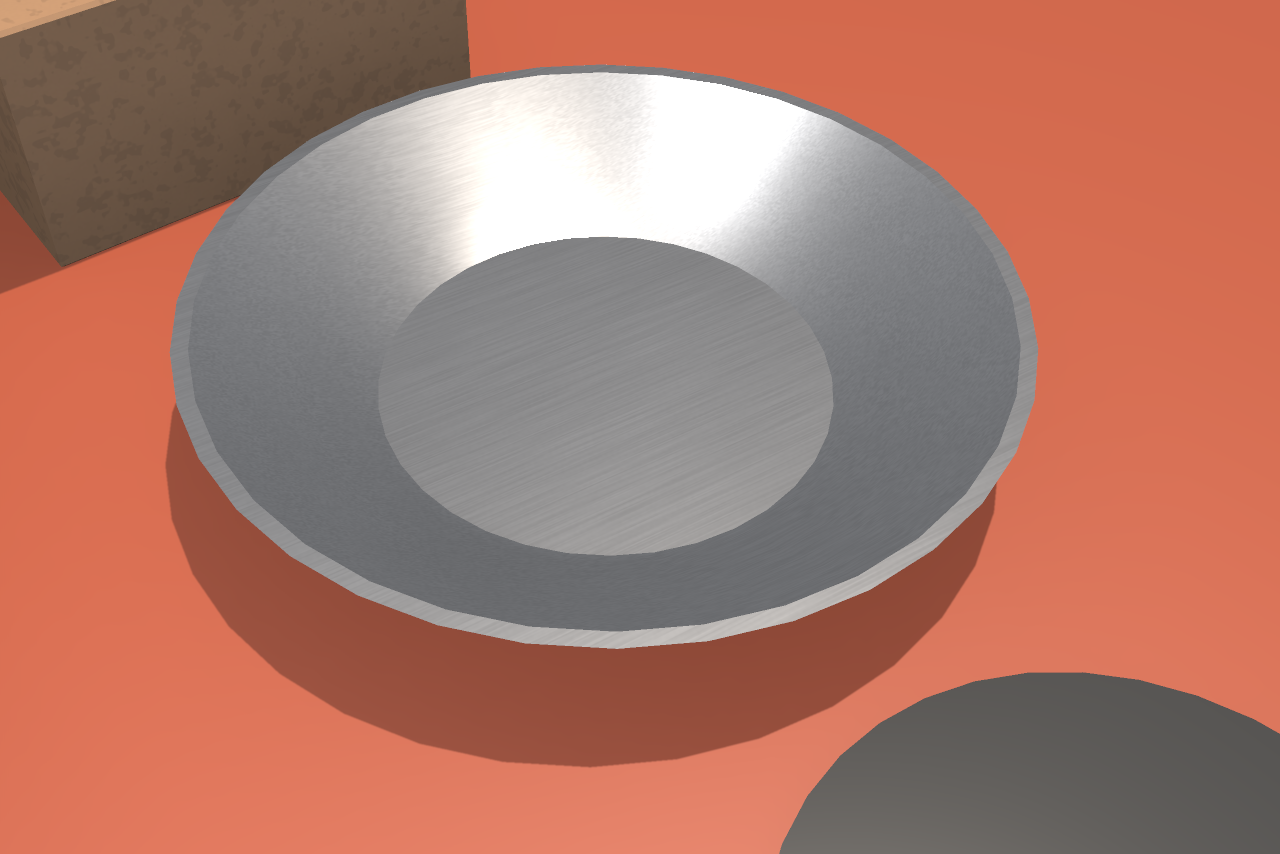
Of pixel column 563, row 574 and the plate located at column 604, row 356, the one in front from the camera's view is pixel column 563, row 574.
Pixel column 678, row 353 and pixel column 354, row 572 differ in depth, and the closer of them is pixel column 354, row 572.
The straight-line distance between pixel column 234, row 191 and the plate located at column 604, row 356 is 3.7 in.
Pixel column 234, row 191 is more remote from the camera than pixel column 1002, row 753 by 3.7 in.
